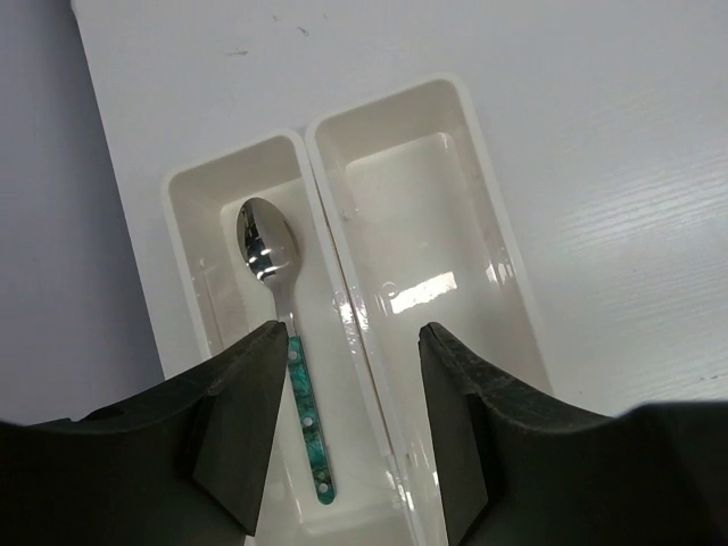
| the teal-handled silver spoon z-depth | 12 inches. |
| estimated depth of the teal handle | 12 inches. |
